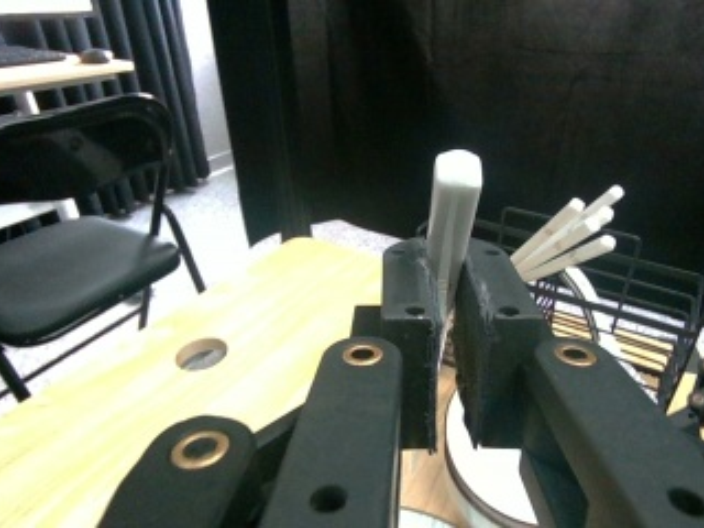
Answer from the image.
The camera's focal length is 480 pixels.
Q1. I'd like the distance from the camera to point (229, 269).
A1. Estimated at 1.84 meters.

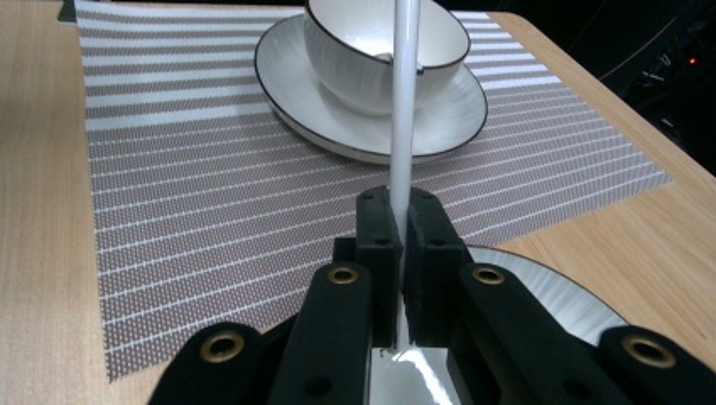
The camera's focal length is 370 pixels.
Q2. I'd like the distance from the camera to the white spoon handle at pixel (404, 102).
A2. Estimated at 0.08 meters.

